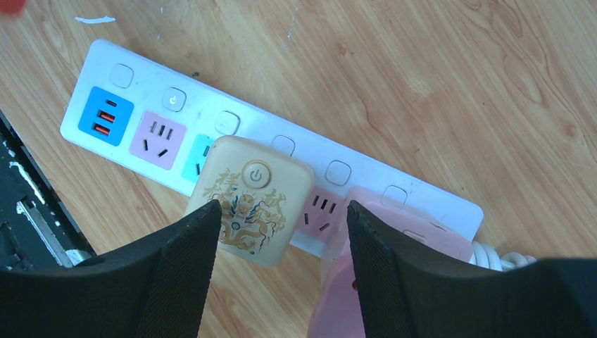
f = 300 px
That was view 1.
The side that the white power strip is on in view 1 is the left.
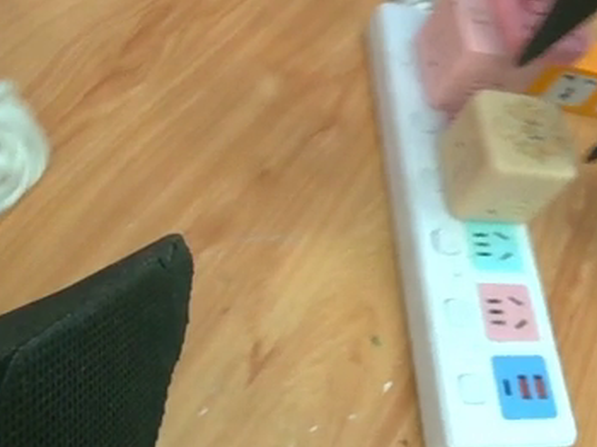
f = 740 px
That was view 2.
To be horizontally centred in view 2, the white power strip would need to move left.
